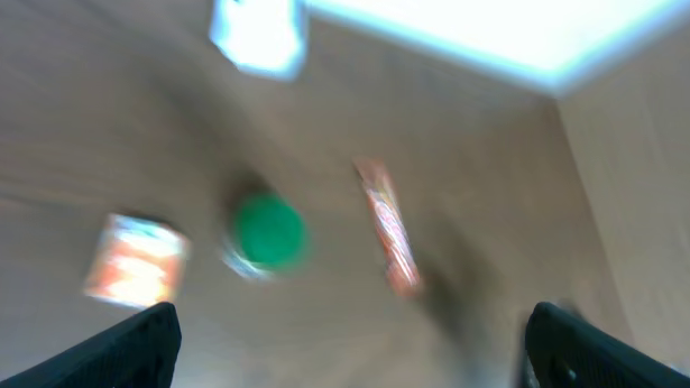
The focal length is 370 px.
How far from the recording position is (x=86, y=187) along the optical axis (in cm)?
35.8

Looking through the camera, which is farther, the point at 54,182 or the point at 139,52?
the point at 139,52

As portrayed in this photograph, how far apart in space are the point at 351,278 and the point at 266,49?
1.032ft

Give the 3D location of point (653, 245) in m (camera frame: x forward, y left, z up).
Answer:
(0.751, -0.652, -0.108)

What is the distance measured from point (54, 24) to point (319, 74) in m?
0.319

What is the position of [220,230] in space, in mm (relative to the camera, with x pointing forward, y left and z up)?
(410, 139, -41)

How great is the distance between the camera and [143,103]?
0.411 m

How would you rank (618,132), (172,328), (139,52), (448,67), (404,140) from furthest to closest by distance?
(618,132) → (448,67) → (404,140) → (139,52) → (172,328)

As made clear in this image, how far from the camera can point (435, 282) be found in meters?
0.542

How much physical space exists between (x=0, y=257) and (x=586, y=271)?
3.037ft

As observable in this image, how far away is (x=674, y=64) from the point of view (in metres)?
0.722

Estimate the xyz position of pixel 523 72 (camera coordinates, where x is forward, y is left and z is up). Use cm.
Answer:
(85.5, -42.5, 29.0)

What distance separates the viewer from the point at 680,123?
2.348ft

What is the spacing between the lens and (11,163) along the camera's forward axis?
0.335 m

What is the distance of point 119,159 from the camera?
381mm

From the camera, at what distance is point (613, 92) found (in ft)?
2.690

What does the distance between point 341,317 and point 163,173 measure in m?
0.266

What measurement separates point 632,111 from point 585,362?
951mm

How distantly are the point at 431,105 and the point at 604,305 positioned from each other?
55.9cm

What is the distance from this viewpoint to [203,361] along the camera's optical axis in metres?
0.361

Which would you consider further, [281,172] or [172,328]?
[281,172]

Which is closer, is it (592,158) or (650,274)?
(650,274)

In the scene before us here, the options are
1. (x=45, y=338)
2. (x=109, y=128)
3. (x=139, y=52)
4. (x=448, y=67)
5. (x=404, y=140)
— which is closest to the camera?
(x=45, y=338)
